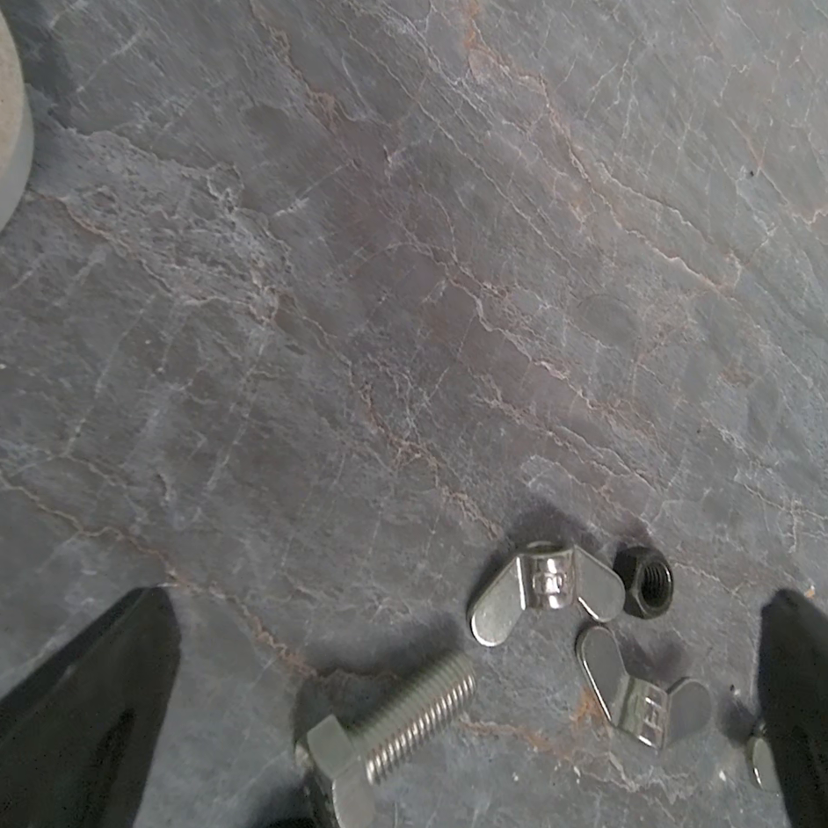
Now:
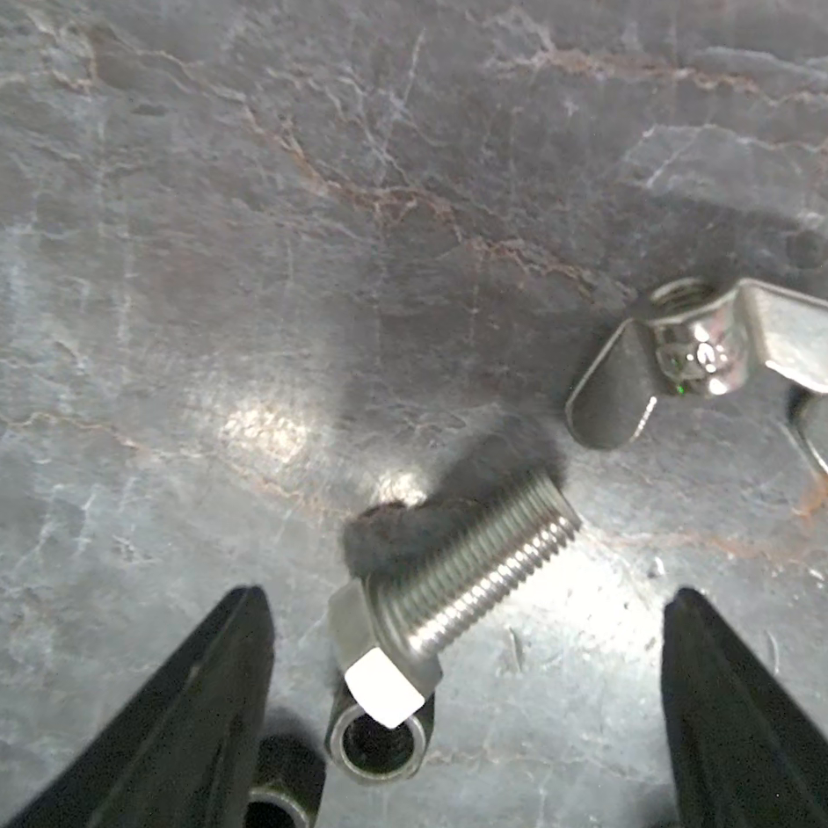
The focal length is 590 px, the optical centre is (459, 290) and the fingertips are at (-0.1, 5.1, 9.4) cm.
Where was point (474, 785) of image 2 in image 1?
out of view
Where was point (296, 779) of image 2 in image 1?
out of view
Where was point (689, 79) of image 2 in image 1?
[552, 437]
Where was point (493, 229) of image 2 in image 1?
[454, 484]
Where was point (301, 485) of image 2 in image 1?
[288, 639]
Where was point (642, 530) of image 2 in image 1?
[491, 719]
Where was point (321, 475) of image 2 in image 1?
[305, 633]
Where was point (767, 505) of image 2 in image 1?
[557, 710]
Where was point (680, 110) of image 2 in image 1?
[547, 451]
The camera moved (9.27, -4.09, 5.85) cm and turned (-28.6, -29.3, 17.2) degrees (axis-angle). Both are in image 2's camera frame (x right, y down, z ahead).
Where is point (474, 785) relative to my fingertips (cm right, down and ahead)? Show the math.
In image 1: out of view, so can't triangulate
Depth by eye ≈ 13.9 cm
Right of the camera ≈ 0.3 cm
Down from the camera ≈ 10.9 cm
From the fingertips = (right, down, depth) − fingertips = (0.3, 10.9, 13.9) − (-0.1, 5.1, 9.4) = (0.4, 5.8, 4.5) cm
Would closing now pinch that exact spot? no
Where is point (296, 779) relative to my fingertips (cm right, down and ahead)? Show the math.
In image 1: out of view, so can't triangulate
Depth by eye ≈ 12.9 cm
Right of the camera ≈ -3.6 cm
Down from the camera ≈ 10.0 cm
From the fingertips = (right, down, depth) − fingertips = (-3.6, 10.0, 12.9) − (-0.1, 5.1, 9.4) = (-3.5, 4.9, 3.5) cm
Would closing now pinch that exact spot? no
